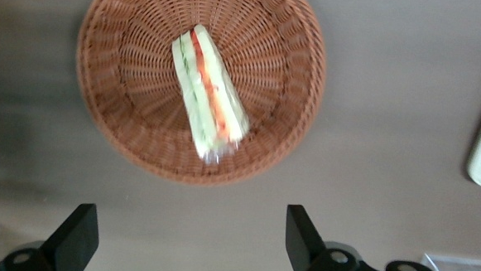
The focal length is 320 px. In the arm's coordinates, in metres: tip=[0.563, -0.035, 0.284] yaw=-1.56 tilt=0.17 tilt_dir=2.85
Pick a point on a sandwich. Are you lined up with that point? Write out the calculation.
Sandwich: at (208, 91)
Spot straight below the gripper: (214, 98)
Error right in the image ≈ -0.007 m
Error up in the image ≈ 0.006 m
Image right, in the arm's axes = (cos(yaw), sin(yaw)) = (cos(-1.56), sin(-1.56)) = (0.011, -1.000)
Image up, in the arm's axes = (-sin(yaw), cos(yaw)) = (1.000, 0.011)
Move = error right · image right + error up · image up = -0.007 · (0.011, -1.000) + 0.006 · (1.000, 0.011) = (0.006, 0.007) m
Goal = tip + move = (0.563, -0.035) + (0.006, 0.007) = (0.569, -0.028) m
Length of the move = √(0.006² + 0.007²) = 0.009 m
Lined up (within 0.02 m)? 0.009 < 0.02, so yes
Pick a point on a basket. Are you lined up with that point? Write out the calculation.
Basket: at (129, 11)
Spot straight below the gripper: (214, 98)
Error right in the image ≈ -0.107 m
Error up in the image ≈ 0.087 m
Image right, in the arm's axes = (cos(yaw), sin(yaw)) = (cos(-1.56), sin(-1.56)) = (0.011, -1.000)
Image up, in the arm's axes = (-sin(yaw), cos(yaw)) = (1.000, 0.011)
Move = error right · image right + error up · image up = -0.107 · (0.011, -1.000) + 0.087 · (1.000, 0.011) = (0.086, 0.108) m
Goal = tip + move = (0.563, -0.035) + (0.086, 0.108) = (0.649, 0.073) m
Length of the move = √(0.086² + 0.108²) = 0.138 m
Lined up (within 0.02 m)? 0.138 ≥ 0.02, so no
